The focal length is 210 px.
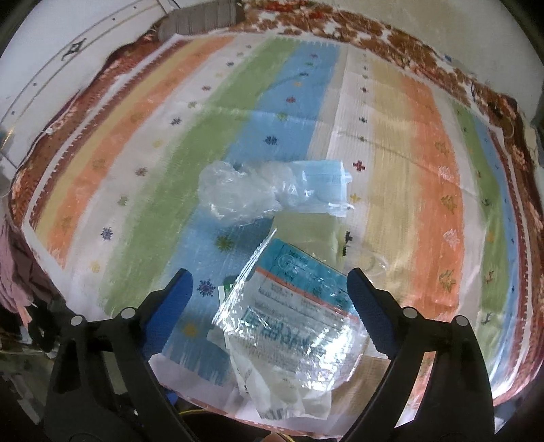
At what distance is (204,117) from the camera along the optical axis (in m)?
0.343

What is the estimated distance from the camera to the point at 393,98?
14.52 inches

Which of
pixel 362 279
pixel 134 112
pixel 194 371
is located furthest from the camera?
pixel 134 112

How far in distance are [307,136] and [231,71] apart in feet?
0.911

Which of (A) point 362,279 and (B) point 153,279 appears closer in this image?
(A) point 362,279

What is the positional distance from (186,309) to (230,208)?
13.7 centimetres

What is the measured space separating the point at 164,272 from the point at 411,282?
32.9 cm

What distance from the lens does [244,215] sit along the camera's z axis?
0.210m

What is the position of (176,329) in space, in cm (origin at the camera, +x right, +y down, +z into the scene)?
(-11.5, 14.1, 21.0)

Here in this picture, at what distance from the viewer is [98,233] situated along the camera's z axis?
0.254m

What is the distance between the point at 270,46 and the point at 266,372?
0.695 meters

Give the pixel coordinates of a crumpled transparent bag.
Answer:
[238,194]

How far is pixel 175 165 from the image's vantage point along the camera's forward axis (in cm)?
30.1

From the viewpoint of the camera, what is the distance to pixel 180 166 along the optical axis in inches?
11.82

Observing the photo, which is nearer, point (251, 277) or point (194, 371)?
point (251, 277)

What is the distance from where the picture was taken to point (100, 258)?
0.240 m

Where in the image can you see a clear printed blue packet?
(292,306)

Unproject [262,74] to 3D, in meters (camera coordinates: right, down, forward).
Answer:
(-0.017, -0.318, 0.396)

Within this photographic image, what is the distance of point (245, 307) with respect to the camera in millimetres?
134
